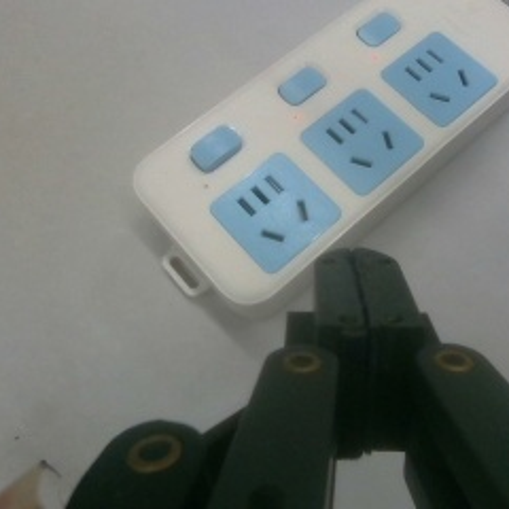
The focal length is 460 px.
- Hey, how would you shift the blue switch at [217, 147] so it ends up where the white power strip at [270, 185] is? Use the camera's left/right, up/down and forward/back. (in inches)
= 0.8 to the right, 0.5 down and 0.1 back
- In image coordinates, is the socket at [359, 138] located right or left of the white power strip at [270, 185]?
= right
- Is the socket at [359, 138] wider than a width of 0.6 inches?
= yes
